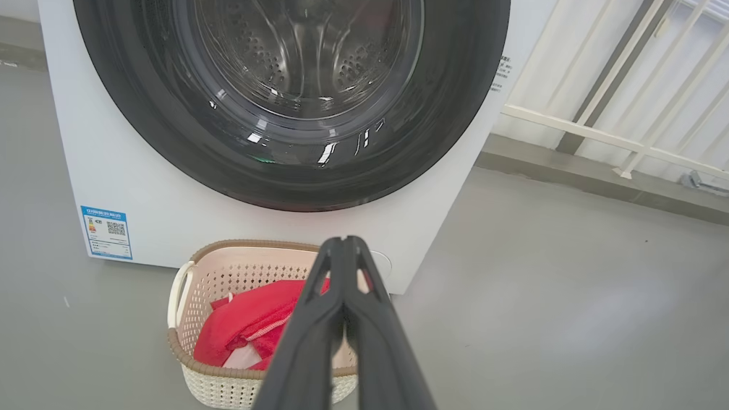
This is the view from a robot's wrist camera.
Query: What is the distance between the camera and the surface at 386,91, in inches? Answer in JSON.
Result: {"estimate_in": 20.2}
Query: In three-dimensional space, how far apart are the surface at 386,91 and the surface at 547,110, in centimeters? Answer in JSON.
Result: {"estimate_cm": 136.3}
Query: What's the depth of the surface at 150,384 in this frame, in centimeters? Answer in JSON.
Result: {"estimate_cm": 50.0}
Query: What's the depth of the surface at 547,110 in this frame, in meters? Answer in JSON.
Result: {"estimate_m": 1.595}
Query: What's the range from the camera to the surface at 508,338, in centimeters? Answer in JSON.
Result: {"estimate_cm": 77.6}
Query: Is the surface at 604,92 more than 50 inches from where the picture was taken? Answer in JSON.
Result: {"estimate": true}
